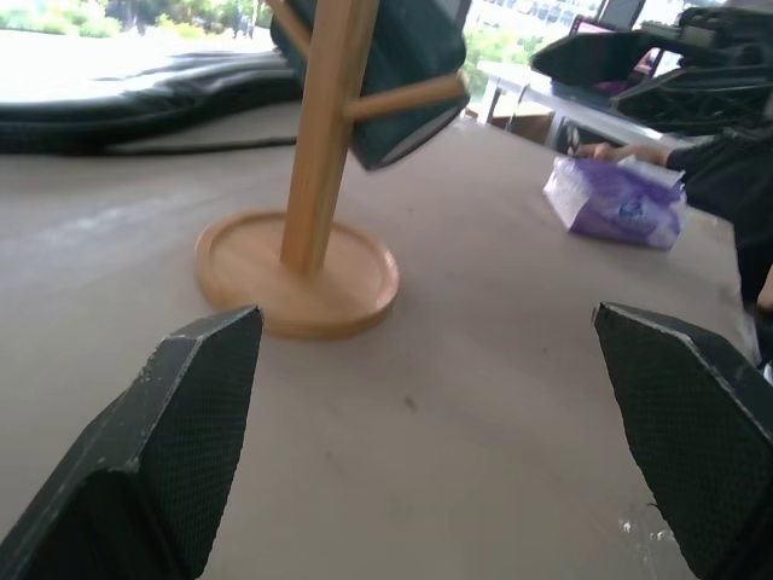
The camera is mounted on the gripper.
Input: Counting pixel columns from the left edge, does the purple packet at column 617, row 204 sit in a higher-numbered column than the tree?
Output: yes
Input: If the tree were spun around to face directly toward the purple packet at column 617, row 204, which side of the picture would it be facing, right or left?
Output: right
Input: If depth is the z coordinate along the optical axis, pointing away from the lens, is the depth of the purple packet at column 617, row 204 higher than that of the tree?
Output: yes
Input: With +z pointing forward from the camera, does the purple packet at column 617, row 204 have the lesser z coordinate compared with the tree?
Output: no
